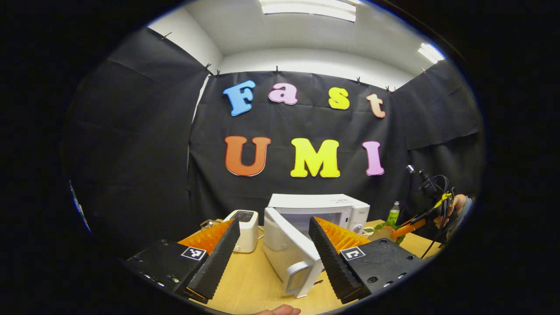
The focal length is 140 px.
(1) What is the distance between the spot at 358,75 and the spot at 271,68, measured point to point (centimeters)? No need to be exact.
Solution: 96 cm
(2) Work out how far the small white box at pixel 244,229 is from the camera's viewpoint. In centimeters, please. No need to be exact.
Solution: 42 cm
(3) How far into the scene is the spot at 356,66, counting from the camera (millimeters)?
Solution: 1146 mm
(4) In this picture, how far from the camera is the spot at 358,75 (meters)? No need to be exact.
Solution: 1.10 m
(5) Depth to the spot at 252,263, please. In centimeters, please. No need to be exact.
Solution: 36 cm
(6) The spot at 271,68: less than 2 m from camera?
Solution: Yes
